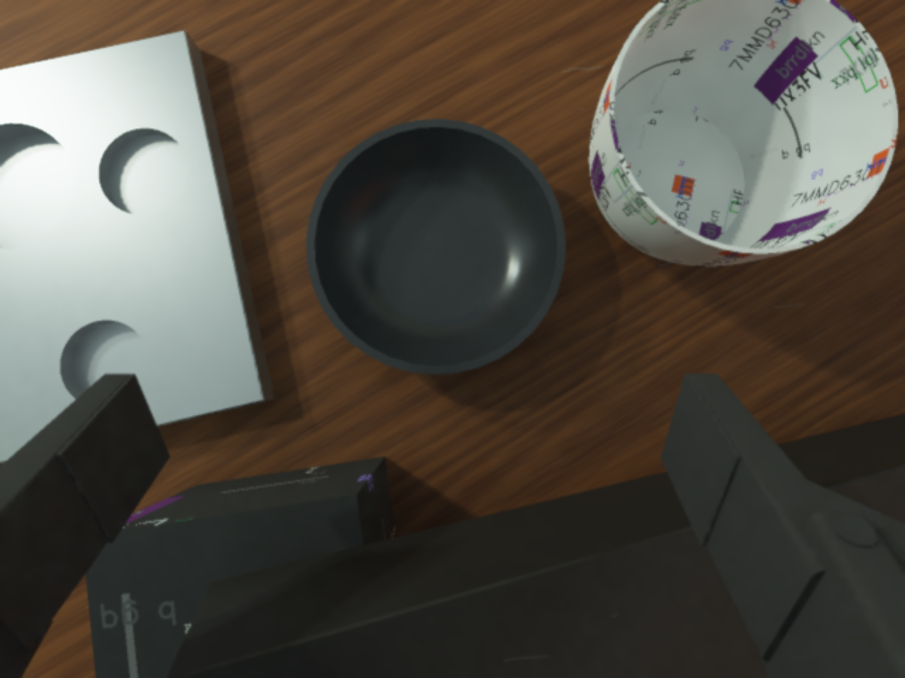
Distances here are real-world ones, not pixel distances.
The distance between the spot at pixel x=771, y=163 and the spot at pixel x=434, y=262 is 13 centimetres.
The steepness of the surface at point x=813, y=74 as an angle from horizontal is 83°.
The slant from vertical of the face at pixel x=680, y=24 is 6°.
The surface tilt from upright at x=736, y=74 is 16°.
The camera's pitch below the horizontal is 86°.
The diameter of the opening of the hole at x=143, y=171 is 3 centimetres.
